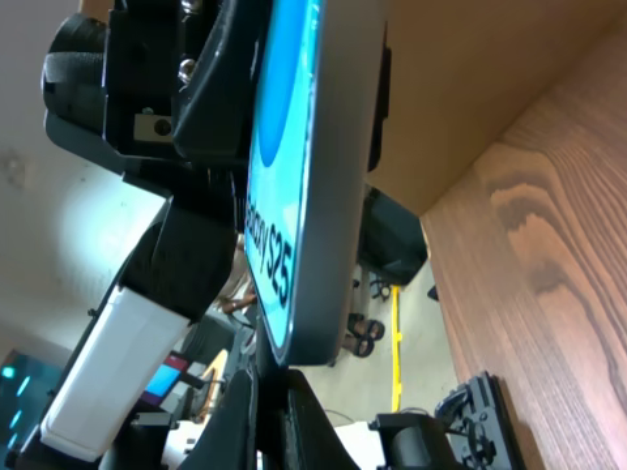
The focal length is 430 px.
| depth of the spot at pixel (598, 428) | 0.41 metres |
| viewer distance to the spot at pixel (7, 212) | 2.93 metres |
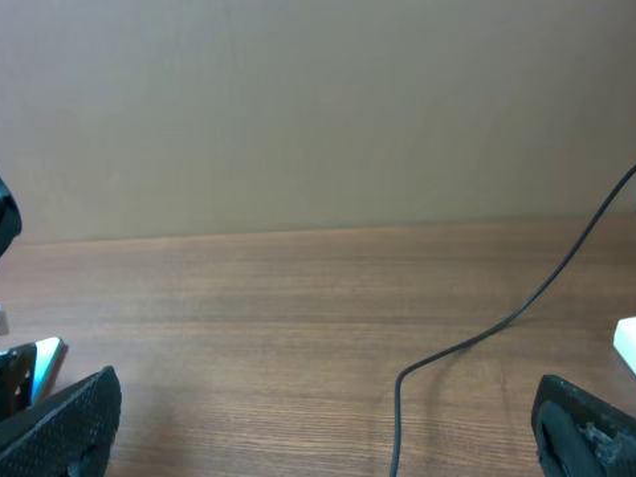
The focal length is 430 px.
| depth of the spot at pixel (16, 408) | 0.30 metres |
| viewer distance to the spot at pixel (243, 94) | 0.58 metres |
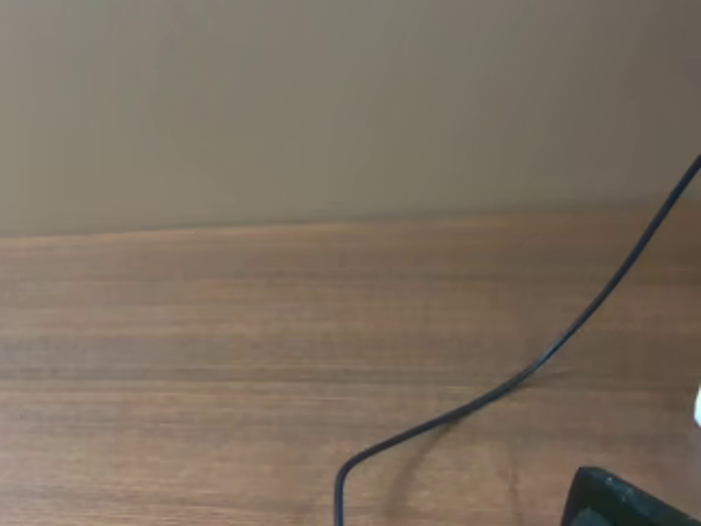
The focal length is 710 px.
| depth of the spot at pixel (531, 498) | 0.34 metres |
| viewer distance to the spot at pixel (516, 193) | 0.62 metres |
